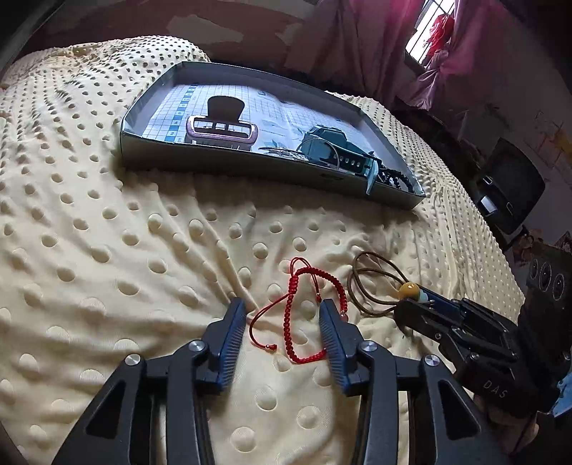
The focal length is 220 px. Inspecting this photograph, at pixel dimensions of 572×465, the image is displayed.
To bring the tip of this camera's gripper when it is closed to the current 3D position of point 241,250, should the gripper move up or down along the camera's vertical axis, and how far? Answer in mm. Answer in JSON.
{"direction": "up", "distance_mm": 34}

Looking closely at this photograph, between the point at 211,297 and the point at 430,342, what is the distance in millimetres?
158

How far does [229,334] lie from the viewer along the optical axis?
3.27 inches

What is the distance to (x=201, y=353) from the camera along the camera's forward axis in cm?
7.1

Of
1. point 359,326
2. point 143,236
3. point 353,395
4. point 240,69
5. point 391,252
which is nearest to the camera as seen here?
point 353,395

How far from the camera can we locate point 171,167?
14.2 cm

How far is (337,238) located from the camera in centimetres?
16.5

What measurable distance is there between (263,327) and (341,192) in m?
0.154

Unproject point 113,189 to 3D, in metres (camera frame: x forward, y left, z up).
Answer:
(0.108, 0.109, 0.039)

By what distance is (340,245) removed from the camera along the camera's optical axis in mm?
160

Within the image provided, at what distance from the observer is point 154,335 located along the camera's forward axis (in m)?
0.071

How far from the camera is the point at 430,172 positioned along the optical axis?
16.02 inches

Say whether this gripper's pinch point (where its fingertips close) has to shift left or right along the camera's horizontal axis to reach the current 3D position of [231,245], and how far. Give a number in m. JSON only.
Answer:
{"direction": "left", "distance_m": 0.030}

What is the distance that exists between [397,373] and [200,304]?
0.087 metres

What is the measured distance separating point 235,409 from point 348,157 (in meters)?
0.205

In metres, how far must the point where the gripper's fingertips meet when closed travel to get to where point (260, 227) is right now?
0.053

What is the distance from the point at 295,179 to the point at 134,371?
6.81 inches

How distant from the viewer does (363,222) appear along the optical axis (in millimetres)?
197

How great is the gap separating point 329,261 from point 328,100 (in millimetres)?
340

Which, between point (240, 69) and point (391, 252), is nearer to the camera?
point (391, 252)

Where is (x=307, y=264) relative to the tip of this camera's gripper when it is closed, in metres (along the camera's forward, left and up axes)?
(0.008, -0.016, 0.025)

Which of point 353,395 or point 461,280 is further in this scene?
point 461,280

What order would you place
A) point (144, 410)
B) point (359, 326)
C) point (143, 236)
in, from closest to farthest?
point (144, 410) → point (143, 236) → point (359, 326)

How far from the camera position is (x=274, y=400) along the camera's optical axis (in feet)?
0.247

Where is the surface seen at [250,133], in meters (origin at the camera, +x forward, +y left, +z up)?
(0.165, 0.027, 0.096)

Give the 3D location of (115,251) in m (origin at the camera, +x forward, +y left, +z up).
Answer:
(0.083, 0.080, -0.001)

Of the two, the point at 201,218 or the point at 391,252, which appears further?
the point at 391,252
